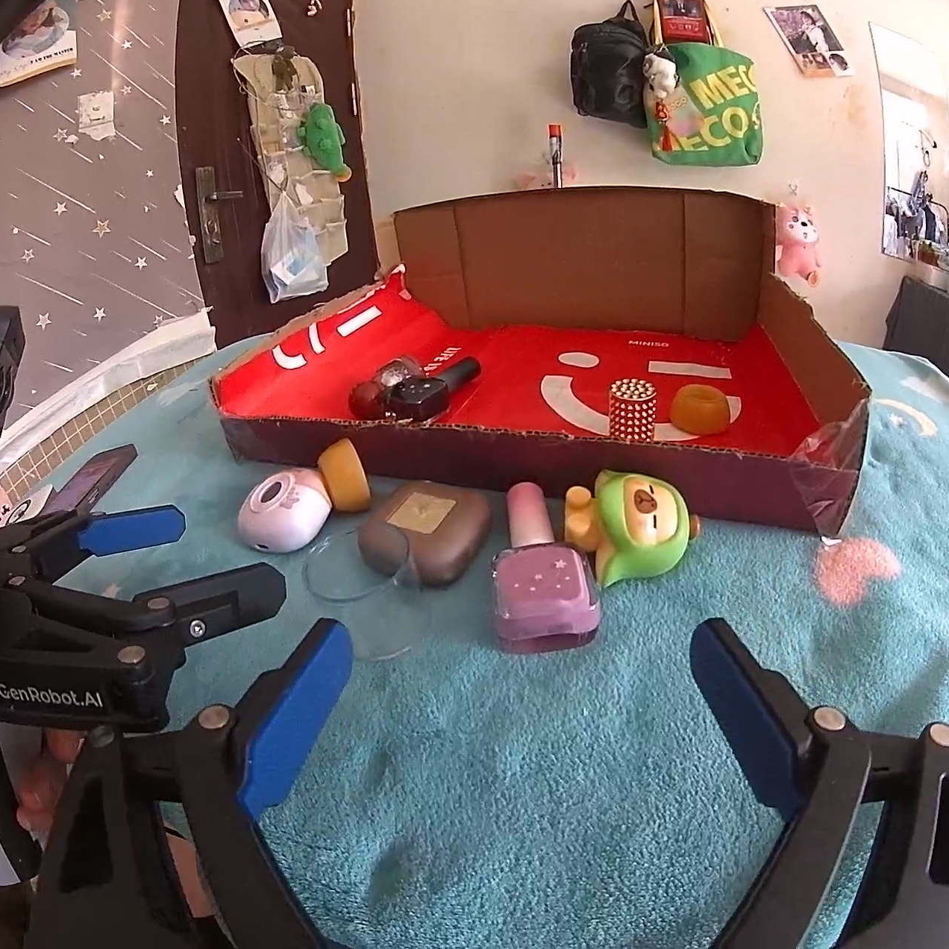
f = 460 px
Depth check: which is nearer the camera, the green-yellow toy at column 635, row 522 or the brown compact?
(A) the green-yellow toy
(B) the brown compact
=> (A)
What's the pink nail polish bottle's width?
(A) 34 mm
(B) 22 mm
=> (A)
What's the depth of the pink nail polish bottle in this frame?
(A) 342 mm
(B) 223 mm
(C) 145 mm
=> (C)
